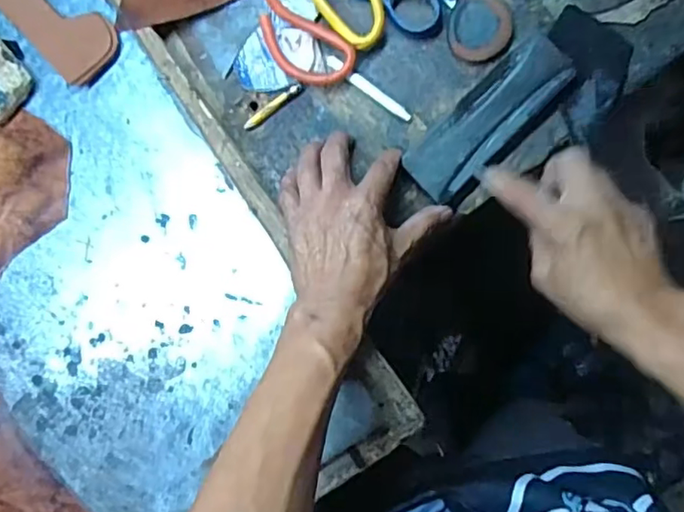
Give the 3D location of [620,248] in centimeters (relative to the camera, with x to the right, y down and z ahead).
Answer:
(18.5, -0.5, 38.8)

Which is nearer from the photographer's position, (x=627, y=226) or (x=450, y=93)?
(x=627, y=226)

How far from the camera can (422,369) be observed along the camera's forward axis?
48.94 inches

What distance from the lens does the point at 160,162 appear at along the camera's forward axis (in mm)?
486

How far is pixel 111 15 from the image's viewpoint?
495mm

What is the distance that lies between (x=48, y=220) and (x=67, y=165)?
5.0cm

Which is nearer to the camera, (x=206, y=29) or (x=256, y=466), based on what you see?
(x=256, y=466)

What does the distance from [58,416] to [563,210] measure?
432 millimetres

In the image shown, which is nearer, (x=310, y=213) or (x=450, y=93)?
(x=310, y=213)

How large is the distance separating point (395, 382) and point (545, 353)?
0.958 metres

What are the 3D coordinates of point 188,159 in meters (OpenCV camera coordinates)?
(-0.126, -0.080, 0.479)

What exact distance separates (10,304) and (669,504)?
133.0 cm

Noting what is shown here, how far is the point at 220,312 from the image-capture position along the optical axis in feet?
1.528

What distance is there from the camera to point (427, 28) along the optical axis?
1.587 ft

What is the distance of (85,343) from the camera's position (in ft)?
1.597

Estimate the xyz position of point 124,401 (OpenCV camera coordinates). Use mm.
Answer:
(-178, 119, 477)

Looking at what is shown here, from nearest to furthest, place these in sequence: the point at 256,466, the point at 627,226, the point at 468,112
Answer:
the point at 256,466 → the point at 627,226 → the point at 468,112

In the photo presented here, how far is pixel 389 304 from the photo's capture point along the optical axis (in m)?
1.207

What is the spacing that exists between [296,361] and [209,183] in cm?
17.9

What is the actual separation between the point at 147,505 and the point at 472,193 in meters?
0.362

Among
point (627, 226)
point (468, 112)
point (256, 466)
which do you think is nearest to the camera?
point (256, 466)

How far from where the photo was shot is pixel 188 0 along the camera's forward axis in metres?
0.498

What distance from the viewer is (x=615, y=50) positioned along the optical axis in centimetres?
47.9
